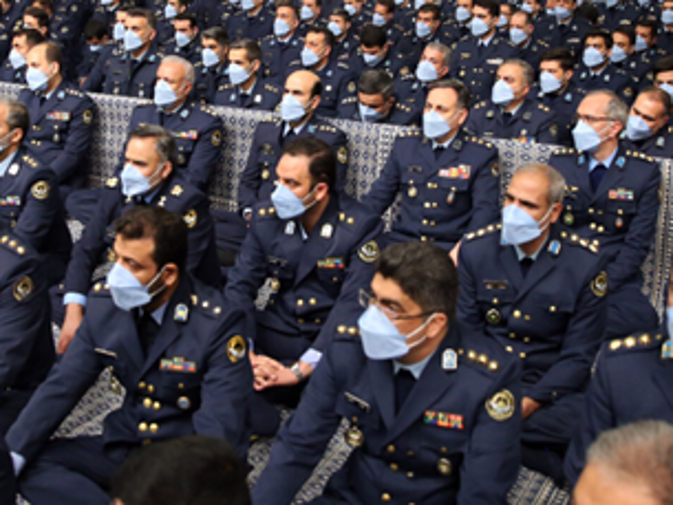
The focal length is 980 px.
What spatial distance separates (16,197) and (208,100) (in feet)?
9.98

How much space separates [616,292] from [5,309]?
8.38ft

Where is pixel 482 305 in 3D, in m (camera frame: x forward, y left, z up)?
(3.79, -0.55, -0.20)

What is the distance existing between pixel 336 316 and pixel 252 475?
2.12ft

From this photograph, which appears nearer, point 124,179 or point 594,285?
point 594,285

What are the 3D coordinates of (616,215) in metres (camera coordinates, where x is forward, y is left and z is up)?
(4.60, -1.29, 0.18)

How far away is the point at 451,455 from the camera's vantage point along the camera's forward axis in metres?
2.68

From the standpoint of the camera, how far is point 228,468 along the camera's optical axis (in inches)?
73.8

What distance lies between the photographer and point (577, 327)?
144 inches

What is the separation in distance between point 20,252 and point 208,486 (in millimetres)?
1919

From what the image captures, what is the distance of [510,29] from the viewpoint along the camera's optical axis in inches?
378

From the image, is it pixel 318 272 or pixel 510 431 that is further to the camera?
pixel 318 272

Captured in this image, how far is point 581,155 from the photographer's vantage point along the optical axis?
4.74 meters

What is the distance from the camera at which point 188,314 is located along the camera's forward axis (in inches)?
119

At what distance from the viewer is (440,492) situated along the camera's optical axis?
2718 millimetres

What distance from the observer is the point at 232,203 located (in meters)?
5.79

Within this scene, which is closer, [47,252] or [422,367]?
[422,367]

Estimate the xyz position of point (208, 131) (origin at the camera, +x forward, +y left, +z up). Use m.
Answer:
(5.53, 0.73, 0.70)

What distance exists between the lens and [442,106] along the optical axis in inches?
186

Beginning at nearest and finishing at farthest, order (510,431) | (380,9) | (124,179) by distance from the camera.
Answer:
(510,431) < (124,179) < (380,9)

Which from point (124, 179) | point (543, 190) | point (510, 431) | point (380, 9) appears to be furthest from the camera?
point (380, 9)

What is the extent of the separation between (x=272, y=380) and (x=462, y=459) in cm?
113

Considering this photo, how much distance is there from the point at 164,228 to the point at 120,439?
0.70 meters
